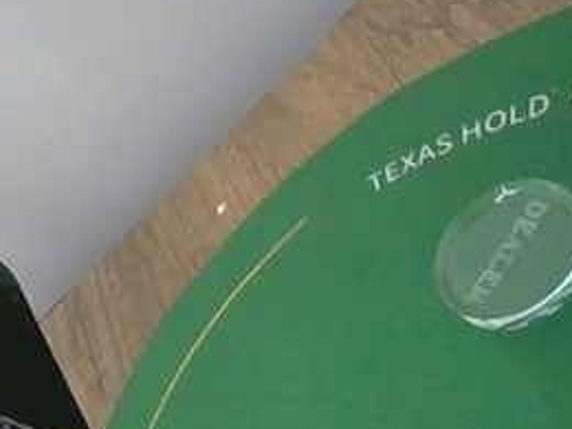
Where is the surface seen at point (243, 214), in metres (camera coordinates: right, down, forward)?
(-0.024, 0.001, 0.478)

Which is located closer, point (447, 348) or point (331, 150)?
point (447, 348)

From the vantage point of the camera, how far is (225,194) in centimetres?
49.9

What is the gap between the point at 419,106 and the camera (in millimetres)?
428

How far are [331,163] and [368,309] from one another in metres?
0.10

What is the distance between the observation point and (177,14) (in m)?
0.55

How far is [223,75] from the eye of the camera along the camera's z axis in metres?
0.59

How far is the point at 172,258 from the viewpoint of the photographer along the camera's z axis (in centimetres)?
50.0

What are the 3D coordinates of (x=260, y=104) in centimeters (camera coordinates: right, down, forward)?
(-1.6, -6.4, 52.2)

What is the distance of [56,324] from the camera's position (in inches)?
21.66

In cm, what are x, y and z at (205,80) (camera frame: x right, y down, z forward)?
(-5.5, -8.8, 58.4)

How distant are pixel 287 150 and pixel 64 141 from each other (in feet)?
0.58

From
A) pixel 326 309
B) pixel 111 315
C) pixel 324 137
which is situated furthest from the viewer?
pixel 111 315

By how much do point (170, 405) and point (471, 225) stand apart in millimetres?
176

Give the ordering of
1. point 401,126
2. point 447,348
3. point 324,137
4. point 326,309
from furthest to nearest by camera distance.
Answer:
1. point 324,137
2. point 401,126
3. point 326,309
4. point 447,348

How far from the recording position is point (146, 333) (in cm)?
48.0

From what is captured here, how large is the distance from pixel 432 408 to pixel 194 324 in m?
0.16

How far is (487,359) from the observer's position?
1.086ft

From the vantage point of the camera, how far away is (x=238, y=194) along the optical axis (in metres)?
0.49

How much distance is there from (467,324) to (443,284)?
18 mm

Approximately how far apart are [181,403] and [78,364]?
4.38 inches

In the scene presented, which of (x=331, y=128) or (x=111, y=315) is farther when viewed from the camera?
(x=111, y=315)
